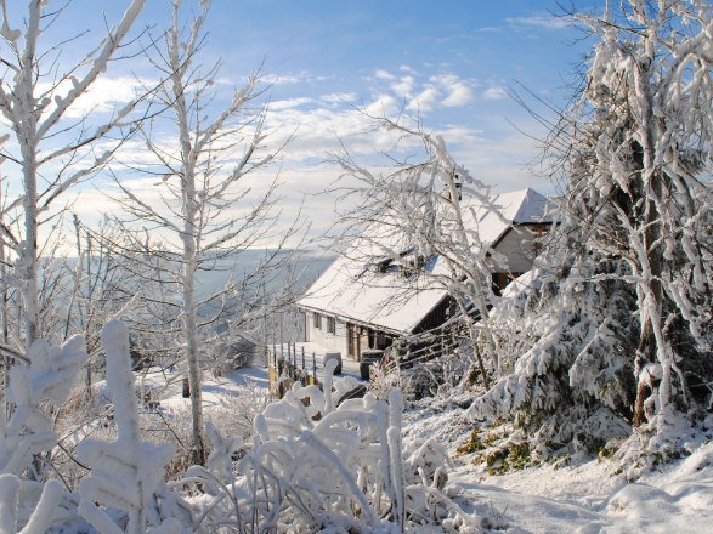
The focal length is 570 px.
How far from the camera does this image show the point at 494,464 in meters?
7.77

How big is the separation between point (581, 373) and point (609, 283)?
1.43 metres

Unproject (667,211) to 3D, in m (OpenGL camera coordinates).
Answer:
(3.35, 0.59, -6.09)

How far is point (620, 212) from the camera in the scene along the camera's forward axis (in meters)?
6.53

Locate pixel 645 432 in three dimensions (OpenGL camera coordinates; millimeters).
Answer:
(3191, -1830, -6242)

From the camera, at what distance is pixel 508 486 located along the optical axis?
6.76 m

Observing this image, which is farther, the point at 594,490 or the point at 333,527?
the point at 594,490

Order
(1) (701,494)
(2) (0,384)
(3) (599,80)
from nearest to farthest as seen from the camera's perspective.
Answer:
(1) (701,494) → (3) (599,80) → (2) (0,384)

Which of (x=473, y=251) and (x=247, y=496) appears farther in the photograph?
(x=473, y=251)

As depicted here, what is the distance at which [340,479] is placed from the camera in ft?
8.53

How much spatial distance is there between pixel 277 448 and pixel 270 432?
26cm

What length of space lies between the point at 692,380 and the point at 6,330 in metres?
8.60

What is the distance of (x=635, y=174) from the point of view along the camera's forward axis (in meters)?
6.57

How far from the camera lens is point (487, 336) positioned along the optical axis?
37.3ft

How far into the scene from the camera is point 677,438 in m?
6.06

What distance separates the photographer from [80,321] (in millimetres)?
10608

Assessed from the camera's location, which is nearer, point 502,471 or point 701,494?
point 701,494

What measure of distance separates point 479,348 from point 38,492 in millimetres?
10477

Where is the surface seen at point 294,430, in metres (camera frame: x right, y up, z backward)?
(-0.29, -0.76, -2.64)

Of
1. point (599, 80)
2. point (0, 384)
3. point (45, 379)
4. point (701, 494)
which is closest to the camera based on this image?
point (45, 379)

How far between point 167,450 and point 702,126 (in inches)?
207

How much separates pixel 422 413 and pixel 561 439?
4.43m

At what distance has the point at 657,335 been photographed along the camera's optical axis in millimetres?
6367
